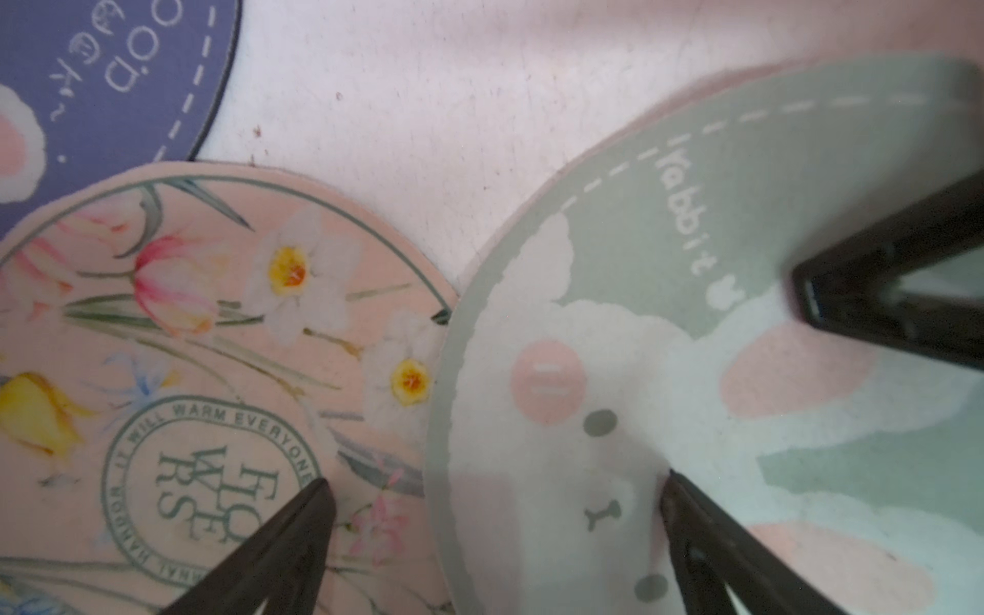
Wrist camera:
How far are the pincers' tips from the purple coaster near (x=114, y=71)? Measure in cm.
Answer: 15.8 cm
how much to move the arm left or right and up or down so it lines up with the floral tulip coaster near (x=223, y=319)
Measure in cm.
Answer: Left by 7.7 cm, then up by 3.9 cm
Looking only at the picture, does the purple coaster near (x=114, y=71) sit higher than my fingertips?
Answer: Yes
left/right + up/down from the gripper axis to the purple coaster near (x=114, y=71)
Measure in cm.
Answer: Left by 11.0 cm, then up by 9.9 cm
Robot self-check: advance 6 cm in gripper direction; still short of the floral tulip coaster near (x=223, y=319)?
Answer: No
